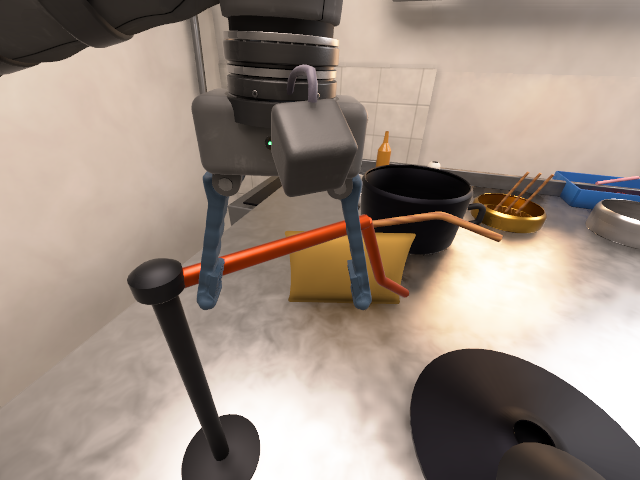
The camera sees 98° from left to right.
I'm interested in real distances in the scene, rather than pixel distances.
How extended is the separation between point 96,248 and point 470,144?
7.343 ft

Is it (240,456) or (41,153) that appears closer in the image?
(240,456)

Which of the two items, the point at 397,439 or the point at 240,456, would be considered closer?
the point at 240,456

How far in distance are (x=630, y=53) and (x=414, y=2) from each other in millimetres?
1093

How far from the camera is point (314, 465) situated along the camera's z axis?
1.440 feet

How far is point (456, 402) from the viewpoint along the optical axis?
510 mm

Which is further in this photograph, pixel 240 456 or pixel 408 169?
pixel 408 169

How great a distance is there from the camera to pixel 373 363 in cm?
59.4

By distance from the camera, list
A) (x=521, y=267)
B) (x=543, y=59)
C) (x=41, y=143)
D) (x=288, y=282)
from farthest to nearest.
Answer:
(x=543, y=59), (x=41, y=143), (x=521, y=267), (x=288, y=282)

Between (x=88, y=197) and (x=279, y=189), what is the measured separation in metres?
0.920

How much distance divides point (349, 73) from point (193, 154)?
1184mm

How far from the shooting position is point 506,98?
5.255ft

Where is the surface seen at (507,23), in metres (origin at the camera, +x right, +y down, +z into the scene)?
(0.980, -1.132, 1.449)

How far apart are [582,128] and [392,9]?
126.4 cm

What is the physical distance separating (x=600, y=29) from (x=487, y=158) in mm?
725

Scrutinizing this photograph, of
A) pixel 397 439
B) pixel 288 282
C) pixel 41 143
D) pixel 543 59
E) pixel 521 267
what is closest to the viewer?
pixel 397 439

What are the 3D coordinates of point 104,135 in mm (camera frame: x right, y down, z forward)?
(-1059, -514, 1363)

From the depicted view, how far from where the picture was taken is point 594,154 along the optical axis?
1602 mm

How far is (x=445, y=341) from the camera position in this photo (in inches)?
25.44

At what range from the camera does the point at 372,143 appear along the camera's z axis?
1944 millimetres

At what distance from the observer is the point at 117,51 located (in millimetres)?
1349

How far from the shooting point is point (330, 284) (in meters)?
0.692

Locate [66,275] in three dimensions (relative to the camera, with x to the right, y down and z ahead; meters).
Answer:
(-1.204, 0.169, 1.316)
